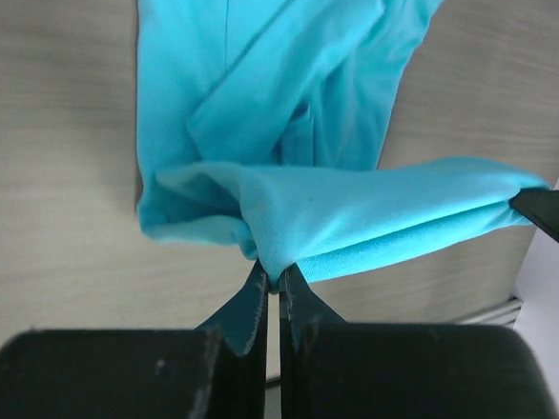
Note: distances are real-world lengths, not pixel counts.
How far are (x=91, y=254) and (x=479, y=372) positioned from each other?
285 millimetres

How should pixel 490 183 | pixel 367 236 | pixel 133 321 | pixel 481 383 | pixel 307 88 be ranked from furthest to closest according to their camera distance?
pixel 133 321 > pixel 307 88 > pixel 490 183 > pixel 367 236 > pixel 481 383

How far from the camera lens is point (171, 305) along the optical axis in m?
0.319

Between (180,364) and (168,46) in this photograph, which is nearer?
(180,364)

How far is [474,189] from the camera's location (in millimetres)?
225

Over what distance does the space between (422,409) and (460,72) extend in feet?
1.420

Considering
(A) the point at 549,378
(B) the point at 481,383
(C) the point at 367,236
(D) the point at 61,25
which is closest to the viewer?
(B) the point at 481,383

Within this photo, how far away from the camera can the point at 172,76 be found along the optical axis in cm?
25.0

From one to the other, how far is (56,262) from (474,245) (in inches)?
20.47

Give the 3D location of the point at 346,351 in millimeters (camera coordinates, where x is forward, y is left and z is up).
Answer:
(32, -6, -12)

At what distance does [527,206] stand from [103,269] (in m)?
0.306

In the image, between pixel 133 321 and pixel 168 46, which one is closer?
pixel 168 46

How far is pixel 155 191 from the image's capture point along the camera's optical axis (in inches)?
10.47

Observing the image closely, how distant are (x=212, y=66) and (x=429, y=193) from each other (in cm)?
16.7

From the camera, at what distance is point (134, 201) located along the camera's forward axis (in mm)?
272

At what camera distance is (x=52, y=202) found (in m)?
0.246

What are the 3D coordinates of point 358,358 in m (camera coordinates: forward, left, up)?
(0.032, -0.007, -0.013)

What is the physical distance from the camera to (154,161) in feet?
0.860

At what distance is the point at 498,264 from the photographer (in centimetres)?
59.9

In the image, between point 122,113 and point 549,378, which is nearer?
point 122,113

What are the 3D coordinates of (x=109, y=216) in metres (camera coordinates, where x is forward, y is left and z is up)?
(0.267, 0.121, -0.005)

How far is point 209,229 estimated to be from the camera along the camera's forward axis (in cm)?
22.0

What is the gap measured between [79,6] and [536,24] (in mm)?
468
